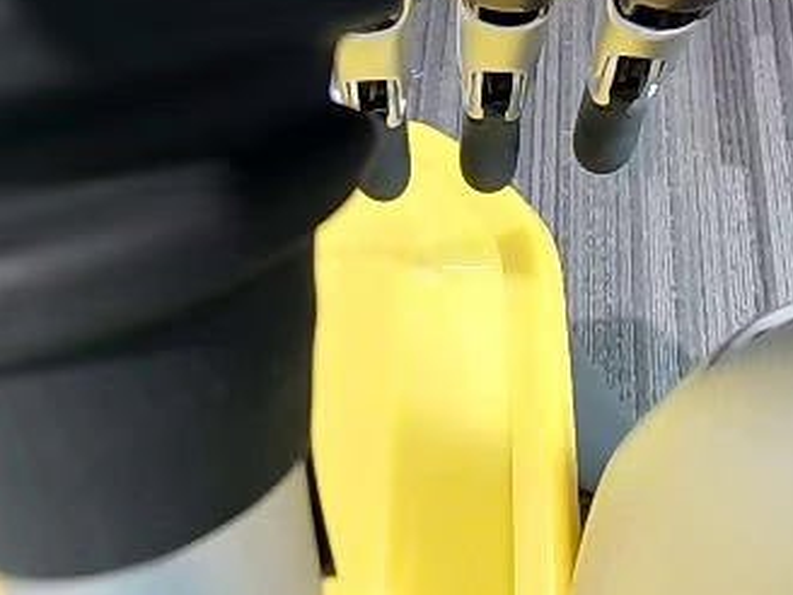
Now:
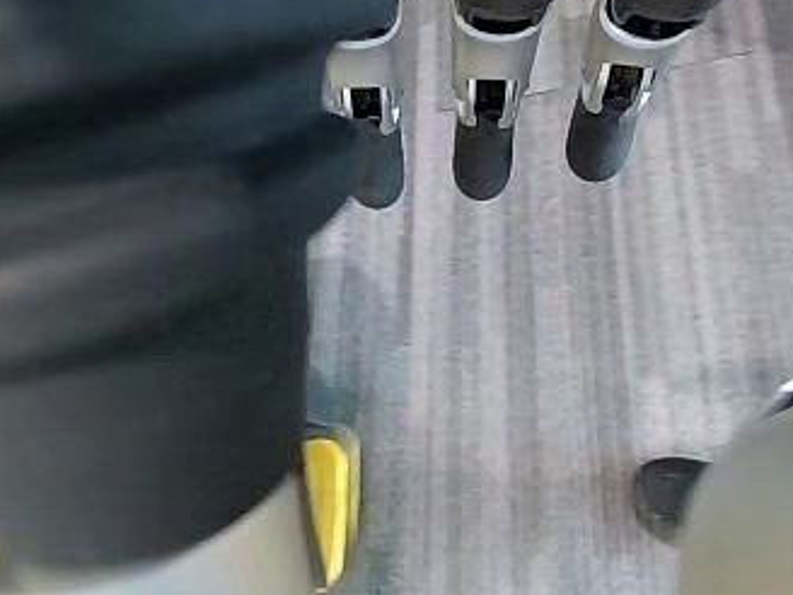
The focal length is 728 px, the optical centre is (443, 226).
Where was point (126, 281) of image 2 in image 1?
on the gripper
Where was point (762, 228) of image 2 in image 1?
out of view
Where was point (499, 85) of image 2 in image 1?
on the gripper
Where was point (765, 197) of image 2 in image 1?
out of view
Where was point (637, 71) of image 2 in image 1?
on the gripper
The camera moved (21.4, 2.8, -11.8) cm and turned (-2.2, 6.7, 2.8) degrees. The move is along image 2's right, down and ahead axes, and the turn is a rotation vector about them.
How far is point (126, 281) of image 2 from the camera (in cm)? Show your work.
In image 1: it moves with the camera, so can't triangulate
Estimated depth ≈ 5.2 cm
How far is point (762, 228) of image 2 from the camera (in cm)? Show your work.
In image 1: out of view, so can't triangulate
Estimated depth ≈ 62.3 cm
